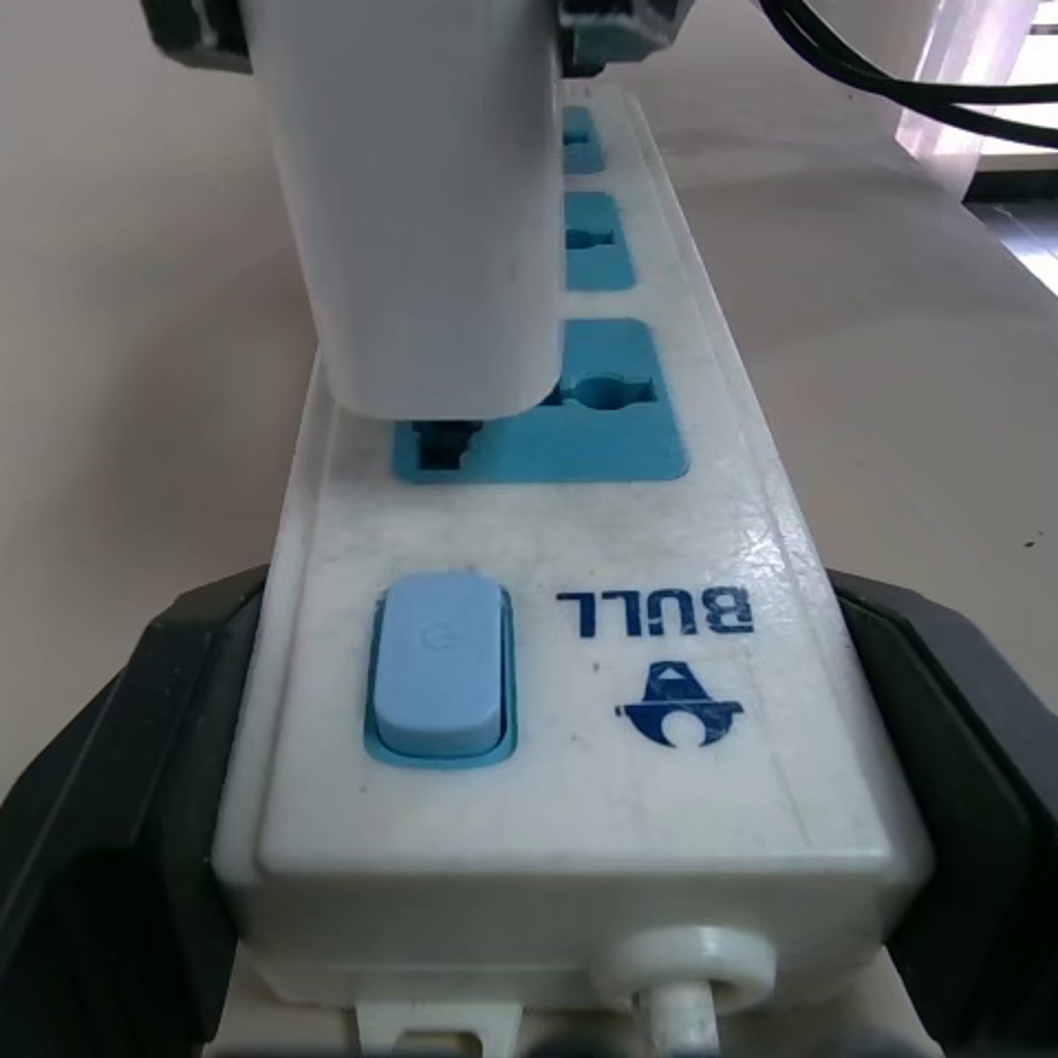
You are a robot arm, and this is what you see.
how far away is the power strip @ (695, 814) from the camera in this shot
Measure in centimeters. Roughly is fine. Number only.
7
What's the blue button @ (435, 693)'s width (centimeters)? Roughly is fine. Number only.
1
